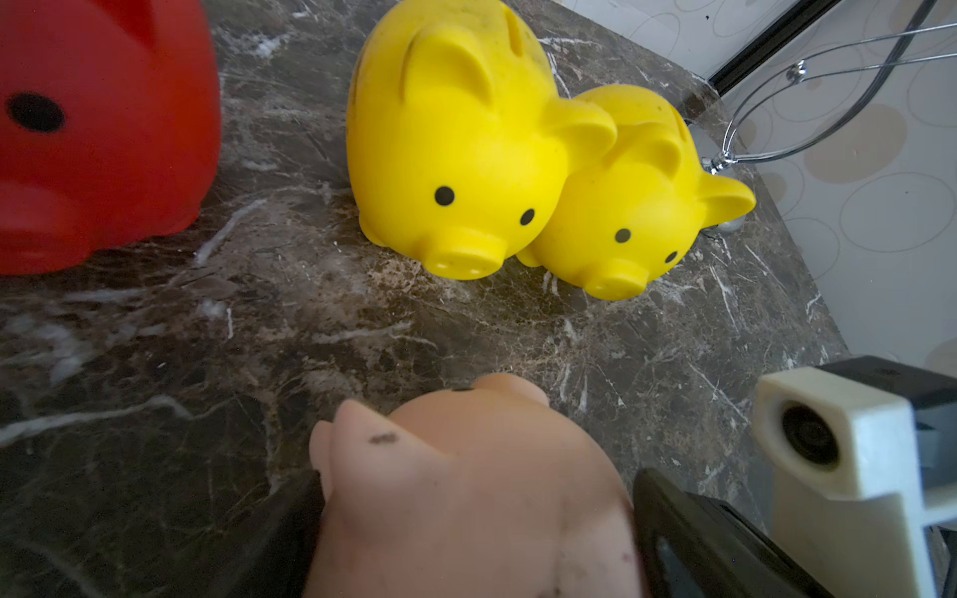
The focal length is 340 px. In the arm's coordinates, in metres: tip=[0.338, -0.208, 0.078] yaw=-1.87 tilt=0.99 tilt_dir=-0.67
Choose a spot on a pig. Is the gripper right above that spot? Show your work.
Pig: pixel (466, 140)
Where the gripper would land: (400, 477)
Error right in the picture ≈ -0.013 m (measured parallel to the ground, though from here the point appears right of the landing spot)
Error up in the picture ≈ 0.101 m
Picture right, in the arm's axes = (cos(yaw), sin(yaw)) = (cos(-1.87), sin(-1.87)) = (-0.295, -0.956)
Picture up, in the arm's axes = (-sin(yaw), cos(yaw)) = (0.956, -0.295)
Move = error right · picture right + error up · picture up = -0.013 · (-0.295, -0.956) + 0.101 · (0.956, -0.295) = (0.100, -0.017) m
Target = tip + move = (0.338, -0.208) + (0.100, -0.017) = (0.438, -0.225) m
Length of the move = √(0.100² + (-0.017)²) = 0.101 m
Lined up (within 0.02 m)? 0.101 ≥ 0.02, so no
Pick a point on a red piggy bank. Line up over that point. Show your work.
Red piggy bank: pixel (107, 67)
Where the gripper would land: (400, 477)
Error right in the picture ≈ -0.101 m
Error up in the picture ≈ 0.083 m
Picture right, in the arm's axes = (cos(yaw), sin(yaw)) = (cos(-1.87), sin(-1.87)) = (-0.295, -0.956)
Picture up, in the arm's axes = (-sin(yaw), cos(yaw)) = (0.956, -0.295)
Move = error right · picture right + error up · picture up = -0.101 · (-0.295, -0.956) + 0.083 · (0.956, -0.295) = (0.109, 0.072) m
Target = tip + move = (0.338, -0.208) + (0.109, 0.072) = (0.447, -0.136) m
Length of the move = √(0.109² + 0.072²) = 0.131 m
Lined up to begin with (within 0.02 m)? 0.131 ≥ 0.02, so no
